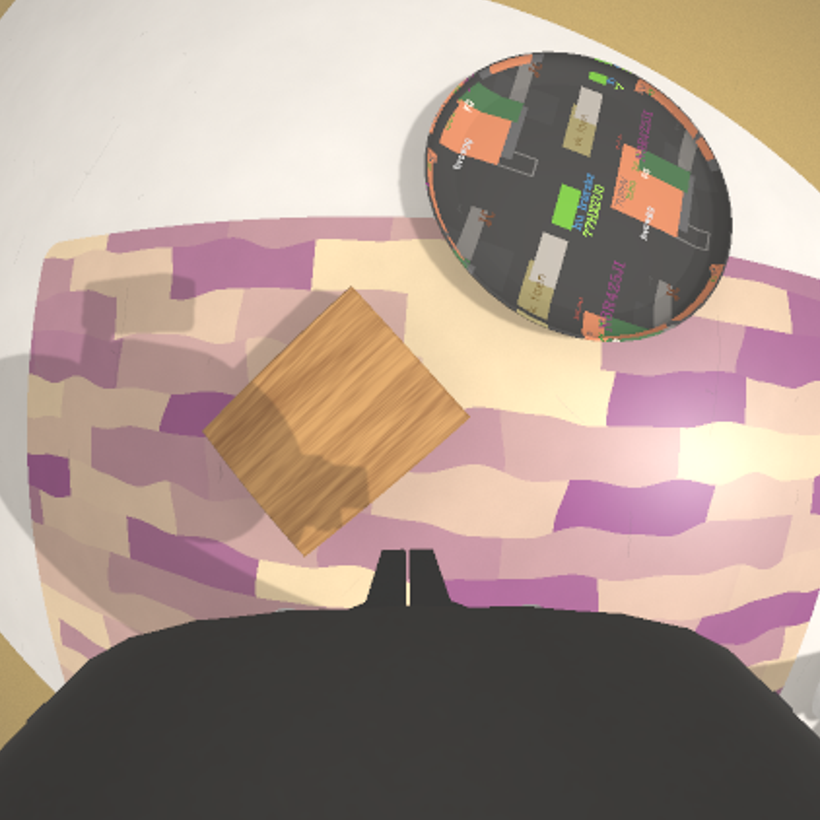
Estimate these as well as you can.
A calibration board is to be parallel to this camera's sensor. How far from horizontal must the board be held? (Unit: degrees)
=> 5
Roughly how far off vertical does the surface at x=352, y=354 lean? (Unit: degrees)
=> 90
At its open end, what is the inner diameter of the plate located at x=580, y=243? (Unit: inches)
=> 5.6
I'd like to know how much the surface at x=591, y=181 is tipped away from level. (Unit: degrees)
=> 0
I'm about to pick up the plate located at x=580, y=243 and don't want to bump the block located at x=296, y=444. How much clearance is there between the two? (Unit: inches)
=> 1.4
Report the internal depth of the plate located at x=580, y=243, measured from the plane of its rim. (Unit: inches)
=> 0.4
